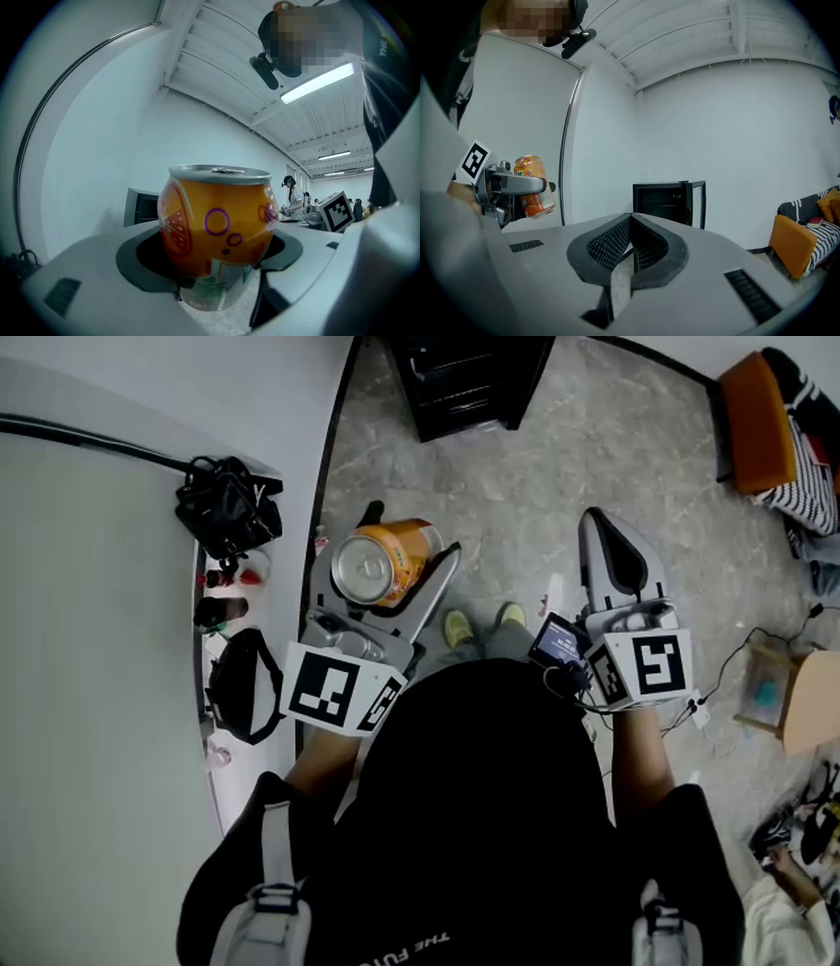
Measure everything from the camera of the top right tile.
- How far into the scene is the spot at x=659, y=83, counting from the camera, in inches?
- about 56.8 inches
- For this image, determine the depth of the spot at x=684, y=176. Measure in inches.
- about 47.5 inches
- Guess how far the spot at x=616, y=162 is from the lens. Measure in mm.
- about 1118 millimeters
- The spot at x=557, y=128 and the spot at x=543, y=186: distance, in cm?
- about 98.9 centimeters
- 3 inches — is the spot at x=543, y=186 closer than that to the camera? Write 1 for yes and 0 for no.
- 0
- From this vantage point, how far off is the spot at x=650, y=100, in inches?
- about 60.3 inches
